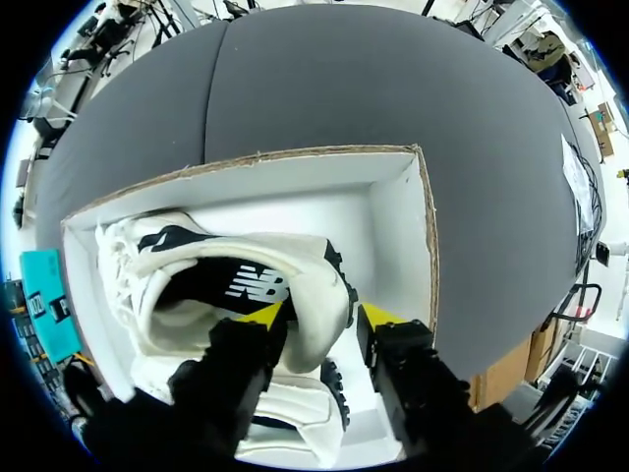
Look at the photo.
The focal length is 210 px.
From the lens, the spot at [469, 127] is about two hundred five millimetres away.
The estimated distance from the spot at [391, 233] to the spot at [469, 127] is two hundred twenty-one millimetres.
A string stretched from the spot at [185, 202] to the spot at [180, 223] would measure thirty-one millimetres.
The distance from the spot at [418, 336] to the spot at [256, 137] is two hundred twenty-two millimetres.
The distance from the camera to the spot at [180, 223] minus the distance to the spot at [391, 233] comes out to twenty-four millimetres.
The extra depth of the spot at [376, 68] over the spot at [185, 202] is forty-six millimetres.
From where the picture was taken, the spot at [418, 336] is about seventy-three millimetres away.
